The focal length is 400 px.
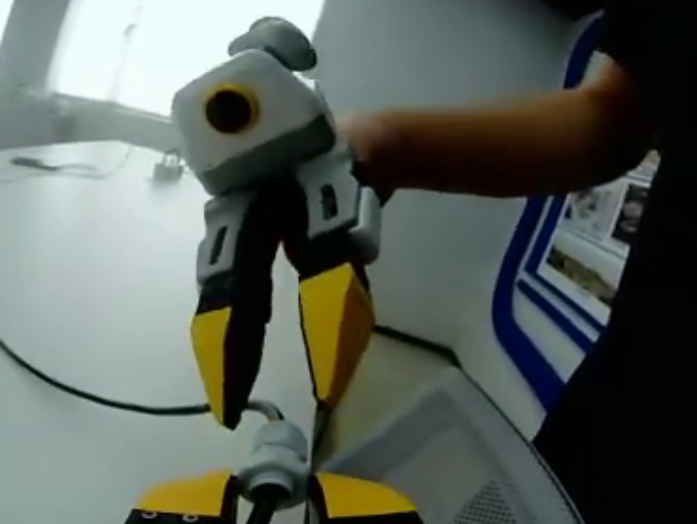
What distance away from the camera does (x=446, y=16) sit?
209.8 centimetres

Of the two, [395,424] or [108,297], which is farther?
[108,297]

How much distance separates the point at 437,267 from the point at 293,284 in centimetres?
189.3

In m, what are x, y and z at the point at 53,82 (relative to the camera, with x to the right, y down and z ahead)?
(-2.023, -1.380, 2.093)

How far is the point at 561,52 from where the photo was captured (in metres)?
2.136

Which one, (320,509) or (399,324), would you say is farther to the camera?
(399,324)

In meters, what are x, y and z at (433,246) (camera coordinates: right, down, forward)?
(0.543, -0.100, 2.510)

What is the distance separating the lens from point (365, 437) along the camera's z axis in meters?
0.327

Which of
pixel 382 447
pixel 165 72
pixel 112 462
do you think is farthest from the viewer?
pixel 165 72

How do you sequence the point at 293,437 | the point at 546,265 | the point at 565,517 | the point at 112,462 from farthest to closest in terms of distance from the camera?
the point at 546,265 > the point at 112,462 > the point at 565,517 > the point at 293,437

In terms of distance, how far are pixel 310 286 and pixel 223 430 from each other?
26.8 cm

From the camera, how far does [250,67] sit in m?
0.170

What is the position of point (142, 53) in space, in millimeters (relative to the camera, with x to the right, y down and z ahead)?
(-1278, -1425, 2139)

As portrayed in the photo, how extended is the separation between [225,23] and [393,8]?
1.039 meters

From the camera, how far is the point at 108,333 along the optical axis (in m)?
0.401

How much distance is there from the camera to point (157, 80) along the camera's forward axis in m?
2.204

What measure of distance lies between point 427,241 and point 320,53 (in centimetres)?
131.6

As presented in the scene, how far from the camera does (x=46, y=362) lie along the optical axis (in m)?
0.308

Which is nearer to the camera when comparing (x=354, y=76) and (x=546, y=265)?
(x=546, y=265)

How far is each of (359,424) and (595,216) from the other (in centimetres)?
151.3

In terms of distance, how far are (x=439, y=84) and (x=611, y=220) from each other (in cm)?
126.8

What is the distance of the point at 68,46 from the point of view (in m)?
2.058

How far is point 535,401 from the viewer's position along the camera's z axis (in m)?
1.759
